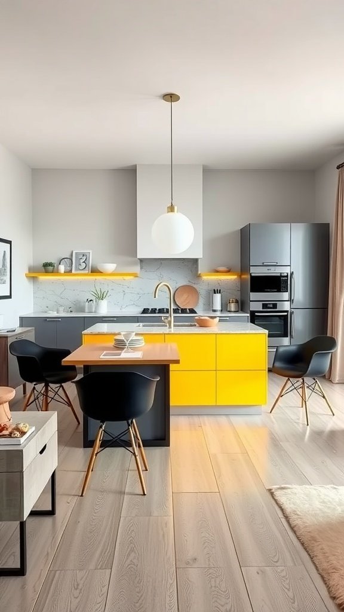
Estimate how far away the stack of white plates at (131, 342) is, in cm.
363.1
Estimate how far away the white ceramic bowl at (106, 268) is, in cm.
640.2
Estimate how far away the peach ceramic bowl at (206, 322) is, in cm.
437.1
